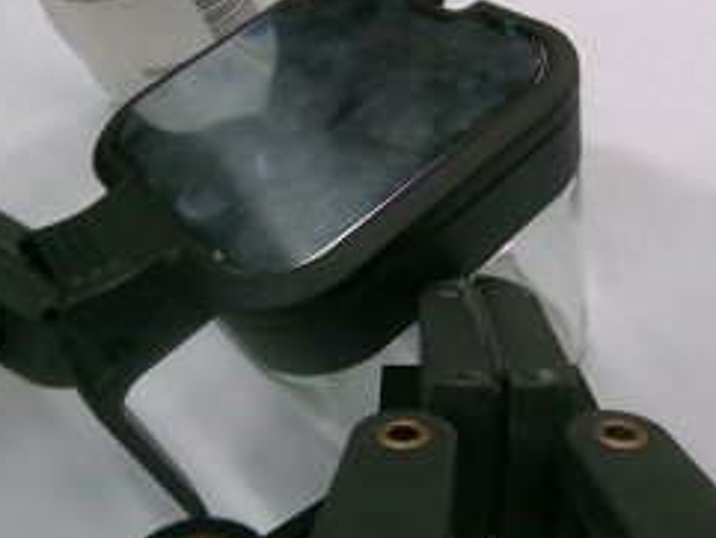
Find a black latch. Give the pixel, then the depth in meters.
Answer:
[111,289], 0.119 meters

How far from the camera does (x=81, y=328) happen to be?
0.121 meters

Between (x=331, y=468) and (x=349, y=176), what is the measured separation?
0.084 m

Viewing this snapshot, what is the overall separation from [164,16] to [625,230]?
186mm

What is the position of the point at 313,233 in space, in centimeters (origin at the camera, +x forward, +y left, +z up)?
(10.5, 0.7, 0.6)

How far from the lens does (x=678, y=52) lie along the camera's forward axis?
8.89 inches

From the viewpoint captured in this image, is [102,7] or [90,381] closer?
[90,381]

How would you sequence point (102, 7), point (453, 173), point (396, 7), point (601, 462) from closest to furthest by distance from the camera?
1. point (601, 462)
2. point (453, 173)
3. point (396, 7)
4. point (102, 7)

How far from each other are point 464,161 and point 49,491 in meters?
0.154

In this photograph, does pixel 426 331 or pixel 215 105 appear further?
pixel 215 105

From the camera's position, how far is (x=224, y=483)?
0.570ft

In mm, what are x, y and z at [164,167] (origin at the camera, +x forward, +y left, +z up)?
(115, 33, 17)

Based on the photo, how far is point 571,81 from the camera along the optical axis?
0.096m

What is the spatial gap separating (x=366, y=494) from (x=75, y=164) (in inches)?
10.44

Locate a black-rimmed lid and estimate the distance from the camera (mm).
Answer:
(343, 120), 108 mm

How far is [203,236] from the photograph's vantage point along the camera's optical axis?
11.9cm

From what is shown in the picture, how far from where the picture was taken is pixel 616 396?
155mm

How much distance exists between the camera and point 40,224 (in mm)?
269

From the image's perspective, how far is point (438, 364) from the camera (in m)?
0.079
